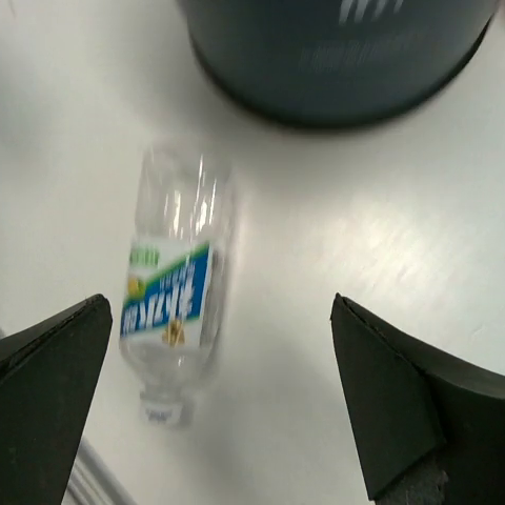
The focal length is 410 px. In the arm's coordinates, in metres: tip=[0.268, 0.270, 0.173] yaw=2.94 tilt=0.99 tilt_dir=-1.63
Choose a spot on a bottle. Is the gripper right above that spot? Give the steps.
Bottle: pixel (173, 305)
Where the gripper would land: (276, 300)
Gap right in the picture ~ -0.061 m
Gap up in the picture ~ -0.003 m
Picture right, in the arm's axes = (cos(yaw), sin(yaw)) = (cos(2.94), sin(2.94)) = (-0.980, 0.200)
Picture up, in the arm's axes = (-sin(yaw), cos(yaw)) = (-0.200, -0.980)
Move = gap right * picture right + gap up * picture up = -0.061 * (-0.980, 0.200) + (-0.003) * (-0.200, -0.980) = (0.060, -0.009) m
New position = tip + move = (0.268, 0.270) + (0.060, -0.009) = (0.328, 0.261) m
Distance to move = sqrt(0.060**2 + (-0.009)**2) = 0.061 m
Lined up (within 0.02 m)? 0.061 >= 0.02, so no
